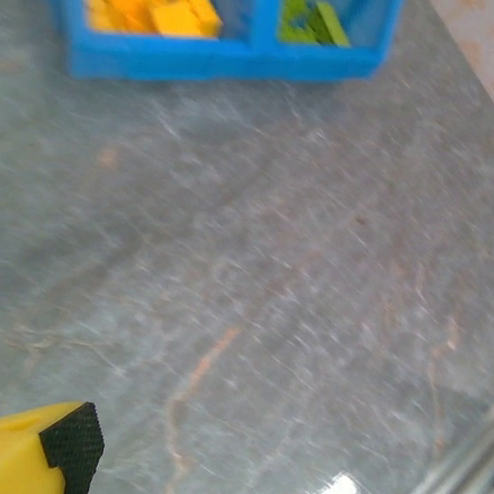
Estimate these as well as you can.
> Side offset from my fingertips to the bin near [249, 51]?
The lateral move that lines the hand up with the bin near [249, 51] is 5.9 cm to the left.
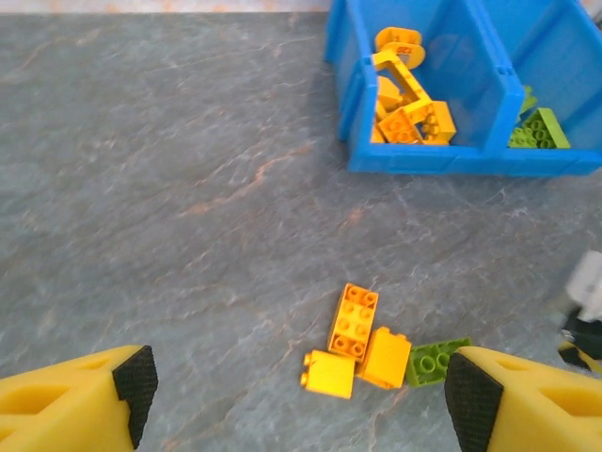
> Side offset from my fingertips to the orange lego brick near [350, 331]?
The lateral move that lines the hand up with the orange lego brick near [350, 331] is 4.4 cm to the right.
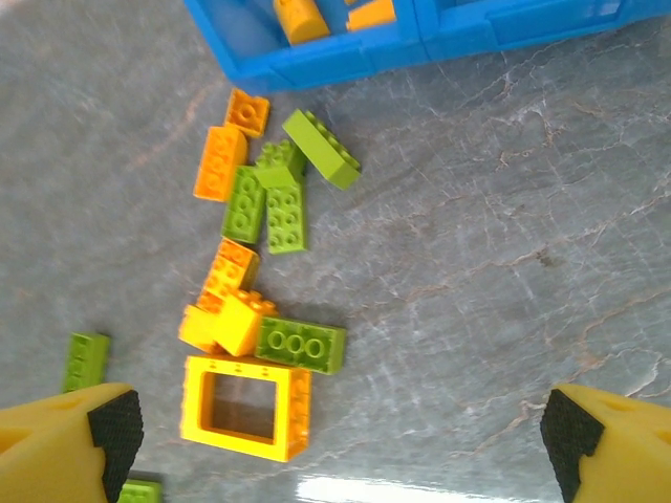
> Side offset from my fingertips to the lime green brick near [87, 358]?
The lateral move that lines the hand up with the lime green brick near [87, 358] is 24.6 cm to the left.
